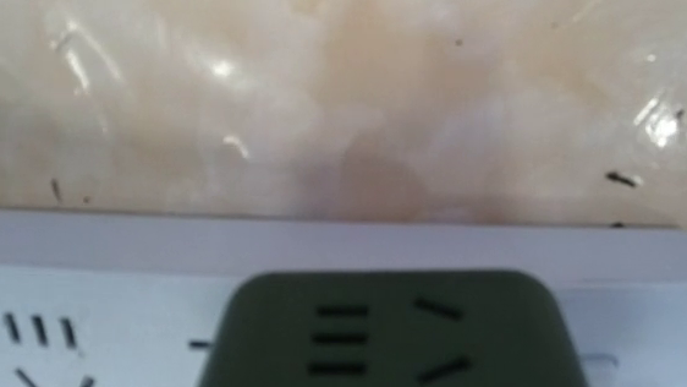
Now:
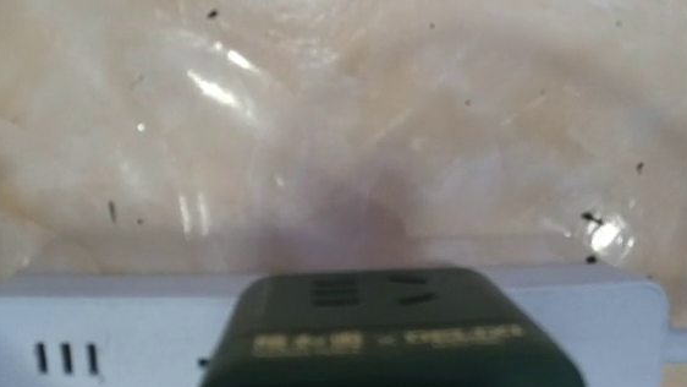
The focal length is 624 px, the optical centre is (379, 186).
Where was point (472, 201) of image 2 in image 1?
[469, 162]
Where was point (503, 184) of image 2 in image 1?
[507, 141]
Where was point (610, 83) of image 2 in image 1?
[642, 12]
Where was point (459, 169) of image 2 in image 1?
[451, 125]
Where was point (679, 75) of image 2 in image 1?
out of view
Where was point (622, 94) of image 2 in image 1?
[658, 26]
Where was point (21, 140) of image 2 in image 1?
out of view
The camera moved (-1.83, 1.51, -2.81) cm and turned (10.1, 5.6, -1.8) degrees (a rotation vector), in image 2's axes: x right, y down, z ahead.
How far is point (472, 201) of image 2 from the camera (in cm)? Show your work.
Match in image 1: (469, 162)
Lens distortion: small
Corrected for the turn = (469, 162) rotated by (-10.1, -5.6, 1.8) degrees = (407, 274)
Disparity in y = 274 − 201 = 73 px
Pixels from centre = 274 − 186 = 88 px
Depth = (focal length × move down − pixels from centre × move ahead) ÷ disparity = (624 × 1.51 − 88 × (-2.81)) ÷ 73 = (942.24 − (-247.28)) ÷ 73 = 1189.52 ÷ 73 = 16.3 cm
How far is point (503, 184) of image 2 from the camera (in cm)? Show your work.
Match in image 1: (507, 141)
Lens distortion: small
Corrected for the turn = (507, 141) rotated by (-10.1, -5.6, 1.8) degrees = (444, 254)
Disparity in y = 254 − 184 = 70 px
Pixels from centre = 254 − 186 = 68 px
Depth = (focal length × move down − pixels from centre × move ahead) ÷ disparity = (624 × 1.51 − 68 × (-2.81)) ÷ 70 = (942.24 − (-191.08)) ÷ 70 = 1133.32 ÷ 70 = 16.2 cm
